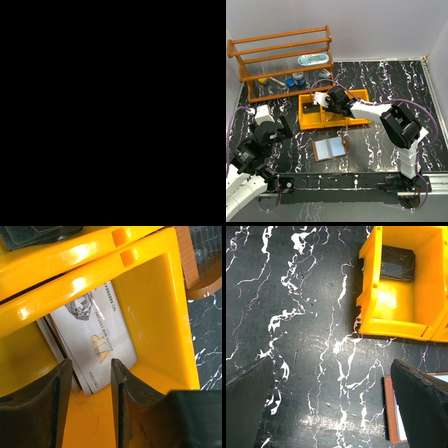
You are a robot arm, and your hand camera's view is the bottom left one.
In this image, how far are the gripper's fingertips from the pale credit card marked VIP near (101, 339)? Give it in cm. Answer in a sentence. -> The pale credit card marked VIP near (101, 339) sits 2.5 centimeters from the gripper's fingertips.
